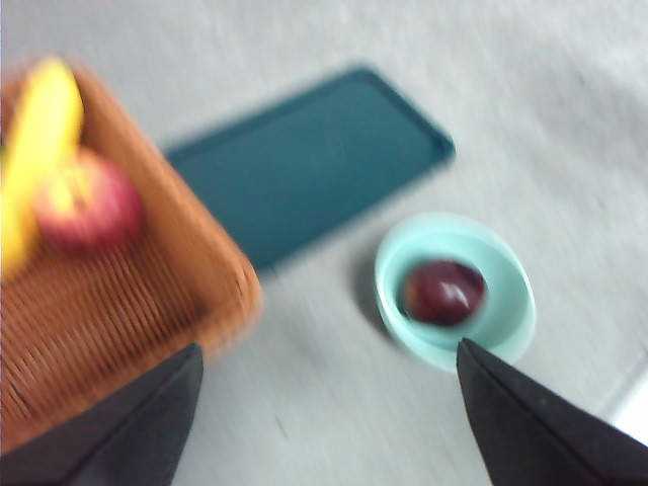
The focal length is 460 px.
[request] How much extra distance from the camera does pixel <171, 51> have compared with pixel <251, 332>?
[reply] Pixel <171, 51> sits 14.0 cm further back.
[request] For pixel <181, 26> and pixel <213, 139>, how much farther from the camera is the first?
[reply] That's about 7.8 cm.
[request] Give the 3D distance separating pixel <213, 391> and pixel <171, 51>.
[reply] I get 36.8 cm.
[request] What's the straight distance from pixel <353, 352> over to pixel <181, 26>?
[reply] Just about 41.3 cm.
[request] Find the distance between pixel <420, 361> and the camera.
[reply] 37.1 cm from the camera.
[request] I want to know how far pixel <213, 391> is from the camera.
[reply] Depth: 33.4 cm.
